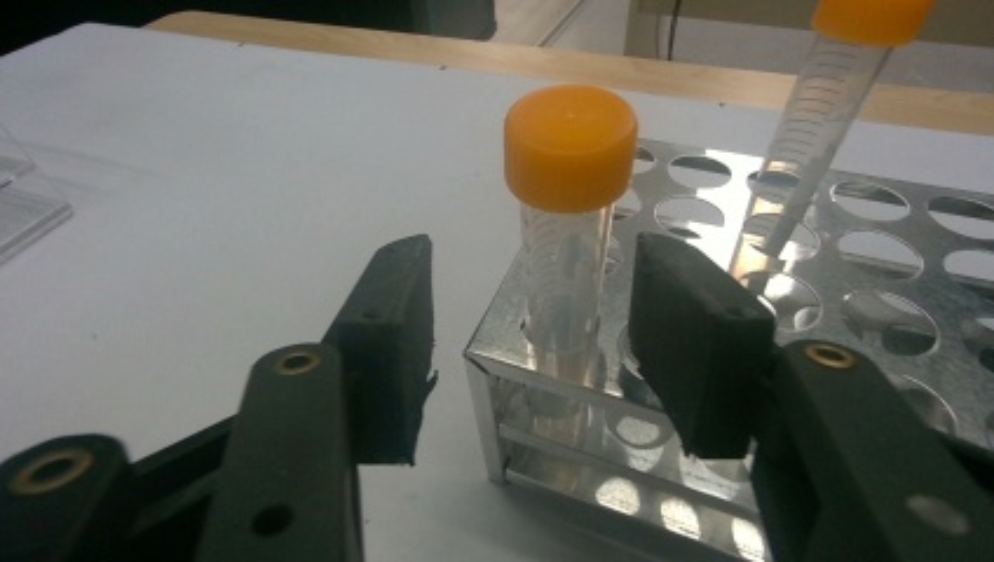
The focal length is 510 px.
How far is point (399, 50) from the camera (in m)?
0.46
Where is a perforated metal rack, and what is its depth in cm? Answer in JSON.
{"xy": [875, 284], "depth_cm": 12.1}
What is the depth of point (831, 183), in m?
0.15
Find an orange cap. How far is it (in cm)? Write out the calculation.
Position in the image: (570, 125)
Edge pixels: (505, 148), (634, 148)
Size in pixels = 634 - 505 = 129 px
Real size ≈ 2.0 cm
Distance = focal length · real size / size in pixels = 510 · 2.0 / 129 = 7.9 cm
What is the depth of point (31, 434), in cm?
19.0
